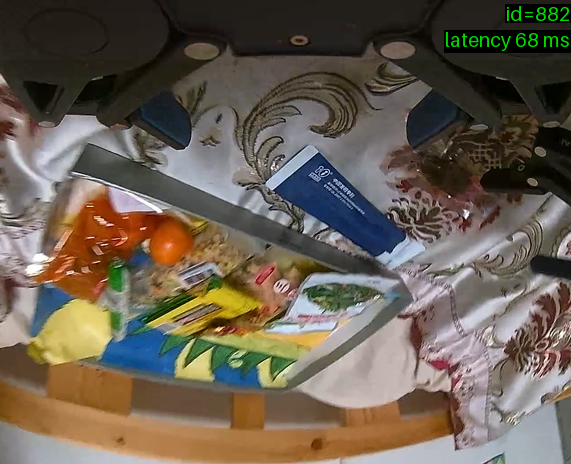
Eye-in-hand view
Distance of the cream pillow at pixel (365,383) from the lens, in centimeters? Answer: 46.2
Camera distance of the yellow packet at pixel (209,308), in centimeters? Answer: 25.4
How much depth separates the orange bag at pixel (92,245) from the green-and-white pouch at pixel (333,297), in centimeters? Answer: 10.2
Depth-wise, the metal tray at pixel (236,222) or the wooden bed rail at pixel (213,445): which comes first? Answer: metal tray
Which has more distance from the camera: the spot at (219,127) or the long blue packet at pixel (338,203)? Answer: long blue packet at pixel (338,203)
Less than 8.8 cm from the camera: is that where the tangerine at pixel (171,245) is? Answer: nope
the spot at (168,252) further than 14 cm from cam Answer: yep
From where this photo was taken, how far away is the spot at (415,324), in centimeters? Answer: 43.5
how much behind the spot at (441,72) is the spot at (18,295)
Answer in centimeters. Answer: 17.9
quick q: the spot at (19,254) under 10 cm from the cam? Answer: nope
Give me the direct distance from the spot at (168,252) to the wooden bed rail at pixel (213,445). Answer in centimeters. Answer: 30.1
